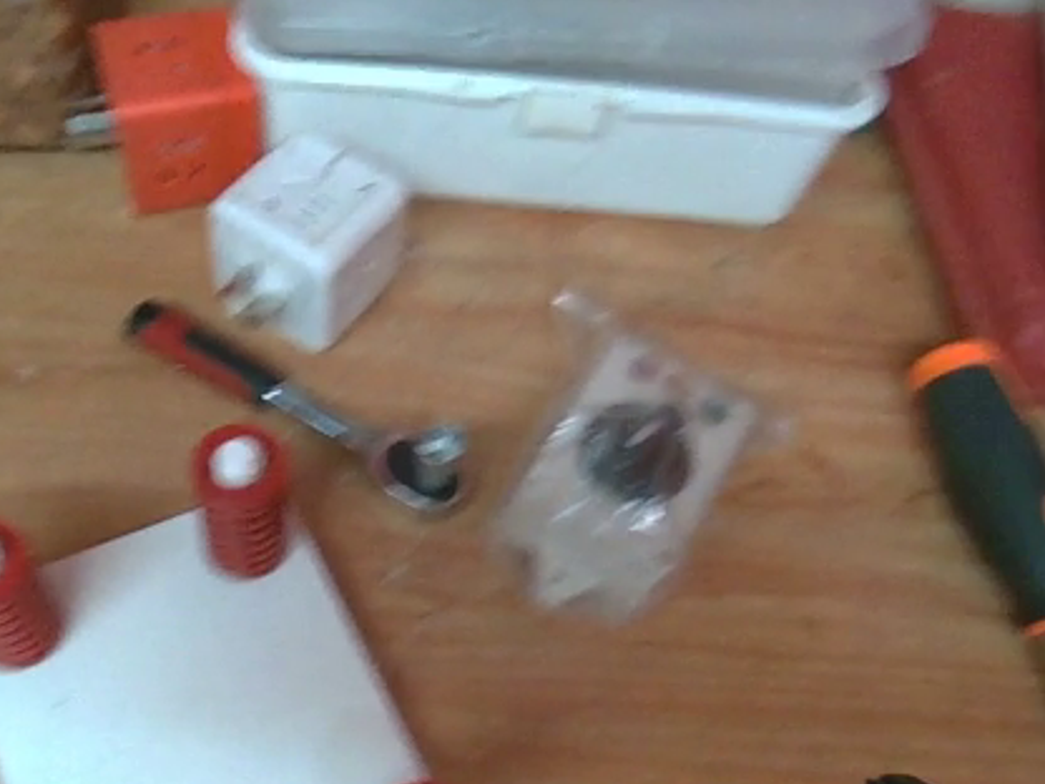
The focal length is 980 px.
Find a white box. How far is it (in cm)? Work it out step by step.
Position in the image: (491, 136)
Opposite edges: (264, 106), (828, 151)
Apparent size = sqrt((828 - 264)^2 + (151 - 106)^2) = 566 px
Physical size ≈ 23.9 cm
Depth = focal length * physical size / apparent size = 980 * 23.9 / 566 = 41.4 cm
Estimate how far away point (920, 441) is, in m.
0.404
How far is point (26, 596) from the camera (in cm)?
28.3
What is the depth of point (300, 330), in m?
0.392
